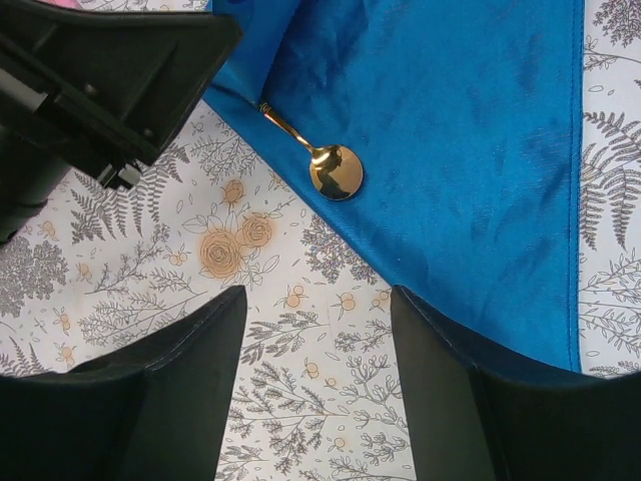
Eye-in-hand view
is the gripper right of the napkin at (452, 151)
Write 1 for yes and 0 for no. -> 0
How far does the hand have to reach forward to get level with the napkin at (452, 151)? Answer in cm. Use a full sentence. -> Along the gripper's pointing direction, the napkin at (452, 151) lies ahead of the fingertips by 15.7 cm.
